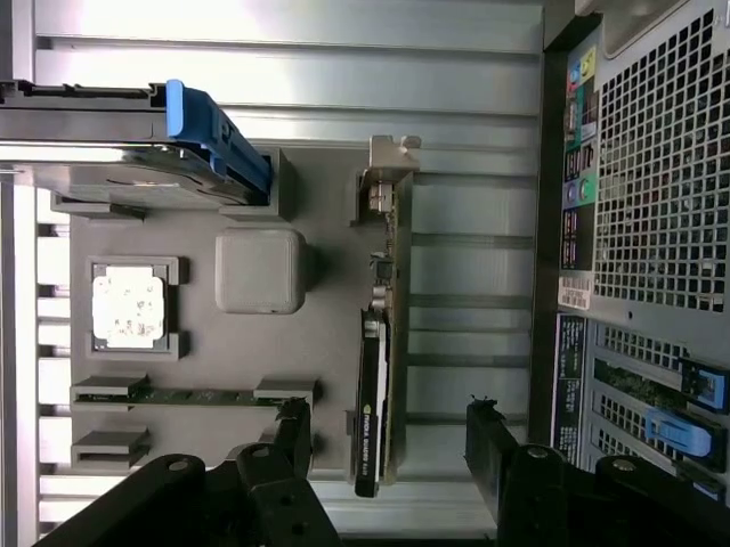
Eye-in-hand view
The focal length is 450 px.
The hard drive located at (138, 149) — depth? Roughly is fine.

14 centimetres

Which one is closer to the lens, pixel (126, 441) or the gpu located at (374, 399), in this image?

The gpu located at (374, 399)

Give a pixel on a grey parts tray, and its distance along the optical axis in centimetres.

(330, 227), 29 centimetres

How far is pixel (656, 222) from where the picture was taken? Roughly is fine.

19 centimetres

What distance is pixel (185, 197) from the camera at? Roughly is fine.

23 centimetres

